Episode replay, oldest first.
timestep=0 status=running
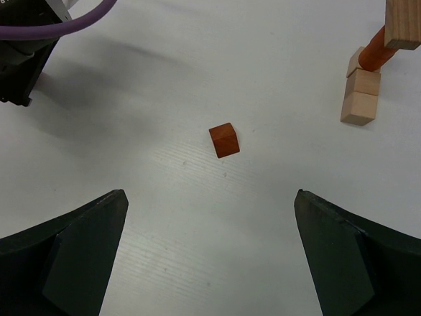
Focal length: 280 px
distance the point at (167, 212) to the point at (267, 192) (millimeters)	125
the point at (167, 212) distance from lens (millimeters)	348
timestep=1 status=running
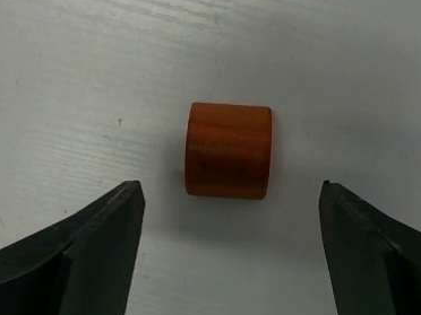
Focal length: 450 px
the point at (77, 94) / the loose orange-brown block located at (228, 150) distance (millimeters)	62
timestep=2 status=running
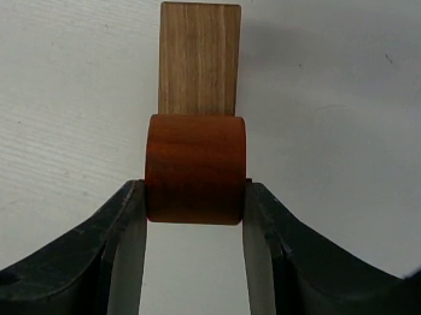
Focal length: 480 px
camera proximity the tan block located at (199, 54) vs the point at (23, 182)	tan block located at (199, 54)
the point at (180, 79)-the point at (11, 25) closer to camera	point at (180, 79)
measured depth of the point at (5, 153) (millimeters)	290
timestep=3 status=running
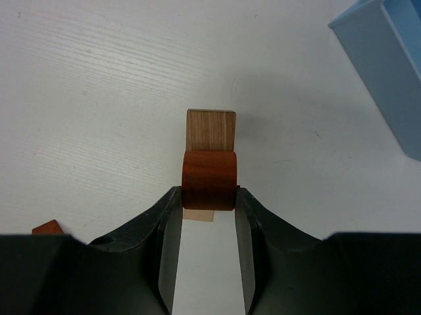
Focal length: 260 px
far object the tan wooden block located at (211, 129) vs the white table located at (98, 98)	white table
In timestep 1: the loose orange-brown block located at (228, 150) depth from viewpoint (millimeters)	156
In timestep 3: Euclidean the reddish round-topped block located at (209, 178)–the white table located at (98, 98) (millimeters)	165
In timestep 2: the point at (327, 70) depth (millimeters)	283
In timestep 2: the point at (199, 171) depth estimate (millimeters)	143
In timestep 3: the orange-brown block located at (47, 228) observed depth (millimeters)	276
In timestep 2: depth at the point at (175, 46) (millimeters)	176
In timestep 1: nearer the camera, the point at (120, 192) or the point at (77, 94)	point at (120, 192)
